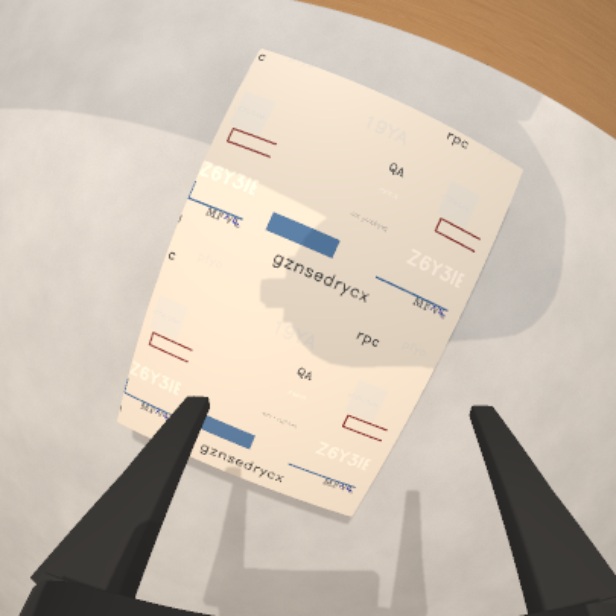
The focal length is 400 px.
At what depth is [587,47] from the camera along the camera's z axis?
817 mm

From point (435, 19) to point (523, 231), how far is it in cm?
99.0

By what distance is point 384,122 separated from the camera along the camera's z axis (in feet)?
0.543

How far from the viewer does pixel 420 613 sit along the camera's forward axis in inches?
9.36

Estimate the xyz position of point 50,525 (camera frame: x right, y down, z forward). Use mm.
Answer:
(-202, 163, 235)

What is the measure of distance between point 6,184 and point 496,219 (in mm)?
280

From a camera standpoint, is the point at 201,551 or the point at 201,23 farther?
the point at 201,551

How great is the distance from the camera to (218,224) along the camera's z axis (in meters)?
0.175

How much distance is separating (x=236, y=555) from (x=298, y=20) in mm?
327

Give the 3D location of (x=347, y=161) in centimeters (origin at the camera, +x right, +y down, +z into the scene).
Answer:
(1.7, -6.4, 16.9)

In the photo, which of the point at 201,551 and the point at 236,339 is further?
the point at 201,551

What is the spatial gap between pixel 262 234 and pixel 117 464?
0.561 feet

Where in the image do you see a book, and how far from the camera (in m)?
[315, 280], 0.177 m

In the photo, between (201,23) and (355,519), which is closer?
(201,23)

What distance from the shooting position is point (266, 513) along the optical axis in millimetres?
224

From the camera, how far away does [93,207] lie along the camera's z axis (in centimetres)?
19.8

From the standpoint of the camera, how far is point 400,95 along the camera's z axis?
0.607 ft

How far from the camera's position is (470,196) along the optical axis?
0.169m
